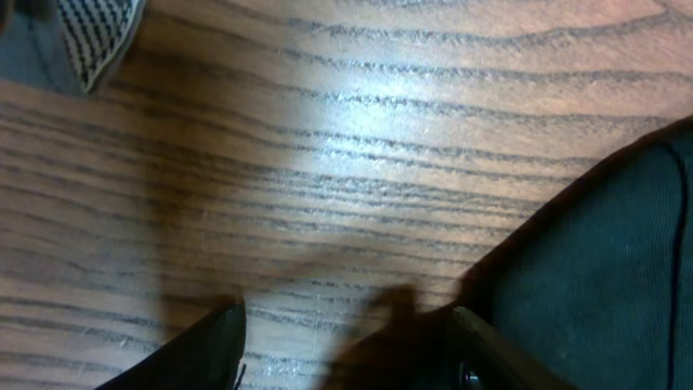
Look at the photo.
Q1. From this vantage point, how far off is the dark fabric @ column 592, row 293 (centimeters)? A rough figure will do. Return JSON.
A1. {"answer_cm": 10}

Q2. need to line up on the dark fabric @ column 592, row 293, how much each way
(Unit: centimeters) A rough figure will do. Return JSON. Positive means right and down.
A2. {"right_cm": 7, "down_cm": 0}

